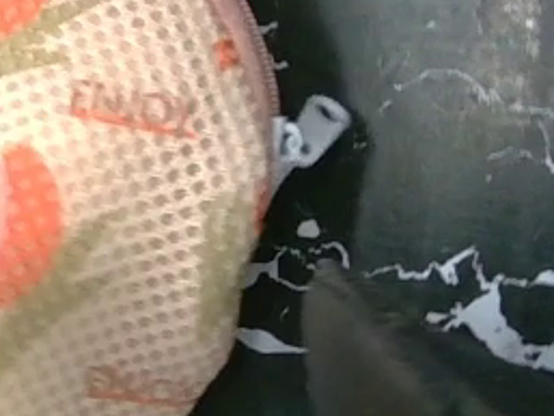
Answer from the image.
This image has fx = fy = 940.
the point at (158, 173) observed depth: 15.8 cm.
estimated 3D distance, the point at (7, 141) to the point at (399, 257): 8.1 cm.
estimated depth of the point at (158, 29): 15.6 cm.
